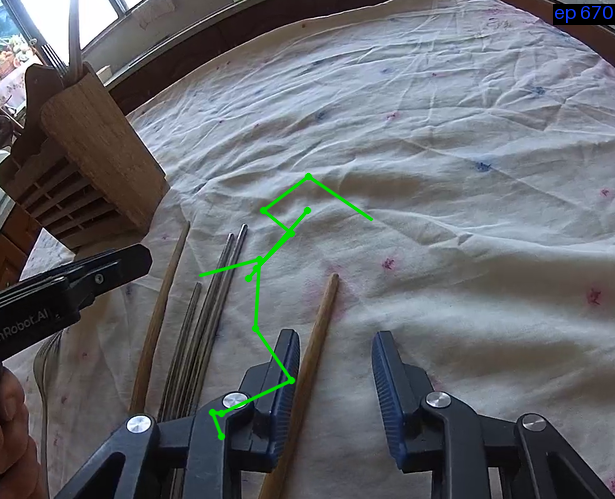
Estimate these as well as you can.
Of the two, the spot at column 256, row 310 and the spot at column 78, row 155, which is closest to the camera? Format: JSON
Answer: {"result": "spot at column 256, row 310"}
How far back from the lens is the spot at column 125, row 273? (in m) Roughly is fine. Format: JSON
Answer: {"result_m": 0.16}
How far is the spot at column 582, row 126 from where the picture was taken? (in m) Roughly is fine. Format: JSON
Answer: {"result_m": 0.14}
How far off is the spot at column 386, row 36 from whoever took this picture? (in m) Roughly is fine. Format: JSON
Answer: {"result_m": 0.31}
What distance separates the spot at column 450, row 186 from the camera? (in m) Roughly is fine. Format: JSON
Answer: {"result_m": 0.15}
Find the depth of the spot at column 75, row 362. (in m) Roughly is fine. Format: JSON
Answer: {"result_m": 0.19}
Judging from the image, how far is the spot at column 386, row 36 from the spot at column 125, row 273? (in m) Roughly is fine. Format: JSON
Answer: {"result_m": 0.35}
